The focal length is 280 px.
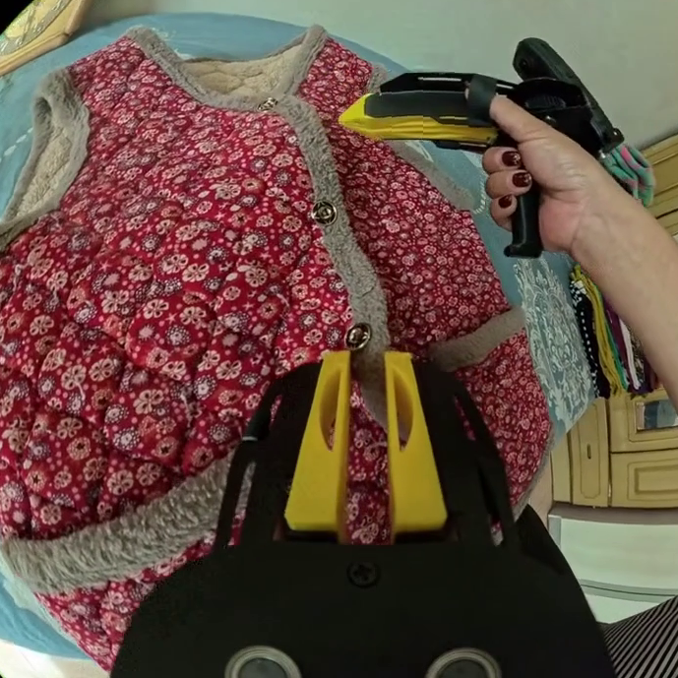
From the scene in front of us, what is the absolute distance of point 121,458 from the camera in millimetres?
120

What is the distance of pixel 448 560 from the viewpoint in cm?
4.3

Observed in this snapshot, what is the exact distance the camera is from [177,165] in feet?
0.614

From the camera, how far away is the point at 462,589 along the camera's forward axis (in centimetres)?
3.7

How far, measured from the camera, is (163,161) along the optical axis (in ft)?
0.608

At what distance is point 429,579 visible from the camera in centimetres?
4.0

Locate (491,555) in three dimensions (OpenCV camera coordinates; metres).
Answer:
(0.032, 0.046, 0.042)

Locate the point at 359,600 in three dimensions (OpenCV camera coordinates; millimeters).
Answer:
(3, 50, 38)

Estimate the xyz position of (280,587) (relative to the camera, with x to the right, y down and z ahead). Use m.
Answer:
(-0.013, 0.049, 0.040)

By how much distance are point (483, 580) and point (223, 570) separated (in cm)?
5.5

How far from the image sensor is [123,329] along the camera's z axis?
0.468 ft

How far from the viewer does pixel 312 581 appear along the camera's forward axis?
4.2 cm

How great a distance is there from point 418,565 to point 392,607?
0.011 meters

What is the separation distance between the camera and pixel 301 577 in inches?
1.67
